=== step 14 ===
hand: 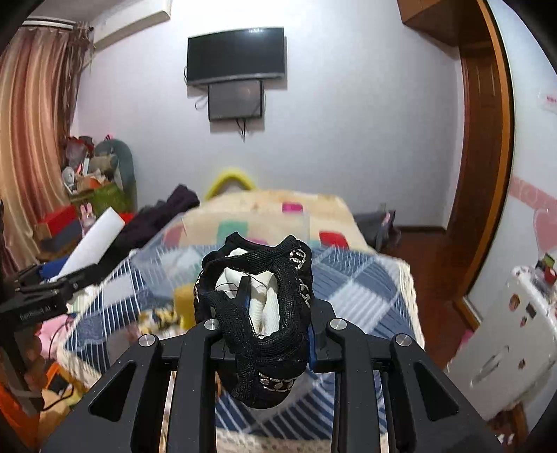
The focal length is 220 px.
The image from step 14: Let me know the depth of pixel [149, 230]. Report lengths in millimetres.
806 mm.
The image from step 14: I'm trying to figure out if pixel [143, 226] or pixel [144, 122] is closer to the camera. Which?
Pretty sure it's pixel [143, 226].
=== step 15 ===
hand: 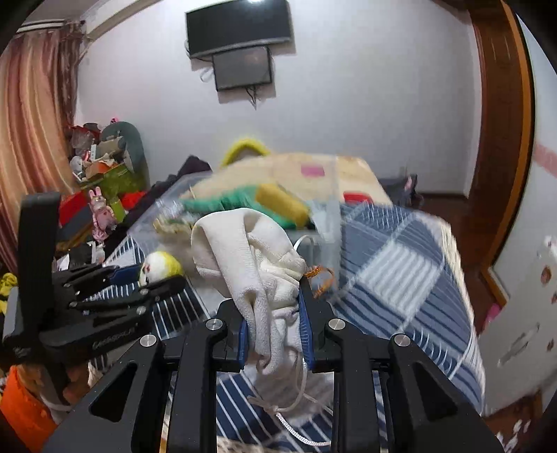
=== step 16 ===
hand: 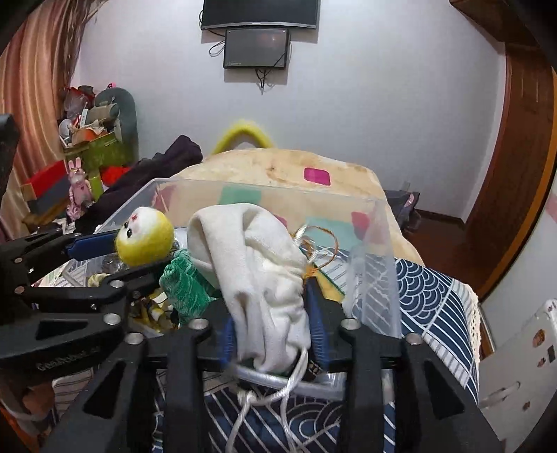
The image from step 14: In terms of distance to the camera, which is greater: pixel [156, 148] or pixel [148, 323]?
Pixel [156, 148], it's more distant.
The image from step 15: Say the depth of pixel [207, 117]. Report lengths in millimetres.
It's about 1412 mm away.
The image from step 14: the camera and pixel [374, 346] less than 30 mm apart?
no
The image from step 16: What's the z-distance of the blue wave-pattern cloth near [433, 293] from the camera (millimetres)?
I'd estimate 178 mm.
